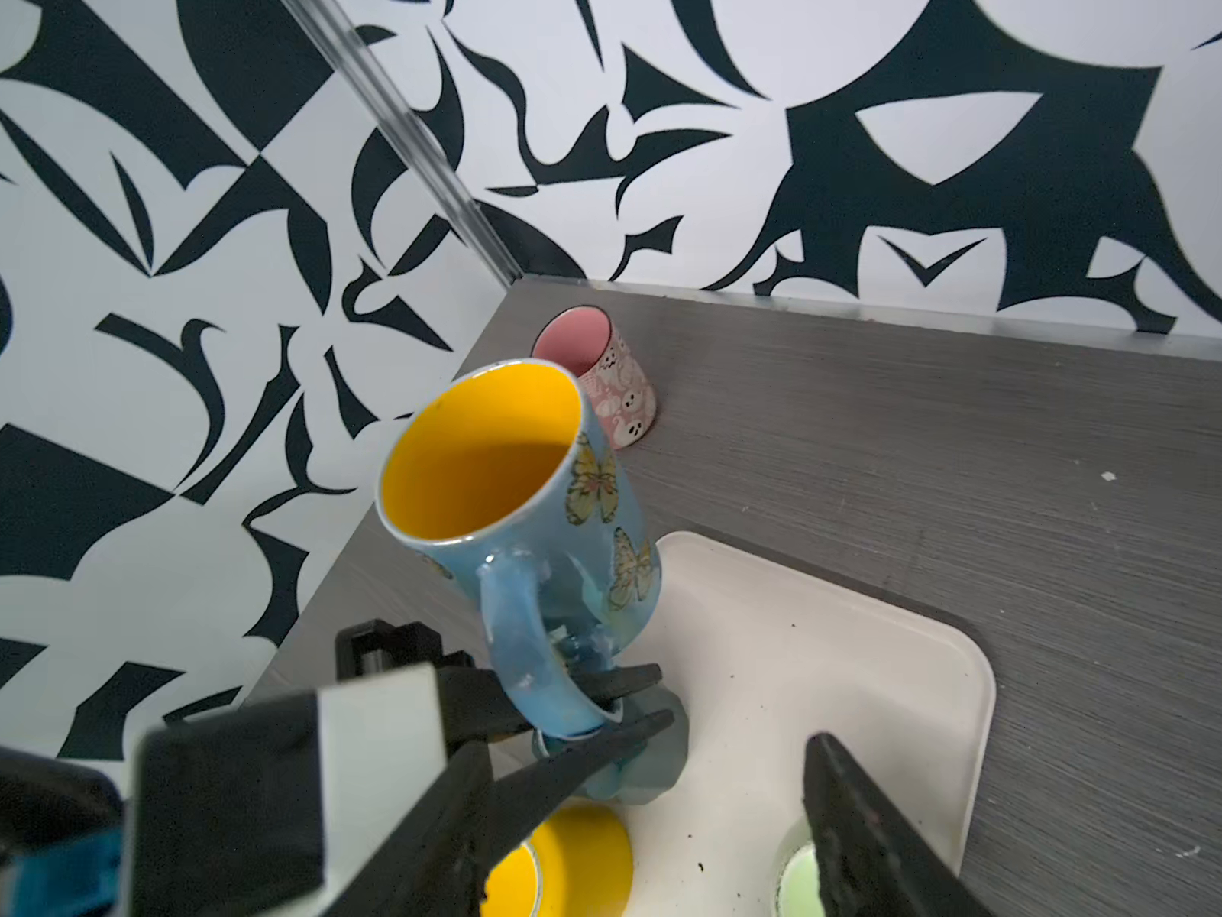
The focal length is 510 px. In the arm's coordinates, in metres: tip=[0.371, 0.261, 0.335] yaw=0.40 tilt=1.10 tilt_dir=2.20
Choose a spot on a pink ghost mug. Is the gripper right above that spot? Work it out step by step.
Pink ghost mug: at (579, 338)
Going straight down, the gripper lands at: (836, 807)
Offset right in the image ≈ -0.160 m
Offset up in the image ≈ 0.364 m
Image right, in the arm's axes = (cos(yaw), sin(yaw)) = (cos(0.40), sin(0.40)) = (0.921, 0.389)
Image up, in the arm's axes = (-sin(yaw), cos(yaw)) = (-0.389, 0.921)
Move = offset right × image right + offset up × image up = -0.160 × (0.921, 0.389) + 0.364 × (-0.389, 0.921) = (-0.289, 0.273) m
Goal = tip + move = (0.371, 0.261) + (-0.289, 0.273) = (0.082, 0.534) m
Length of the move = √((-0.289)² + 0.273²) = 0.398 m
Lined up (within 0.02 m)? 0.398 ≥ 0.02, so no
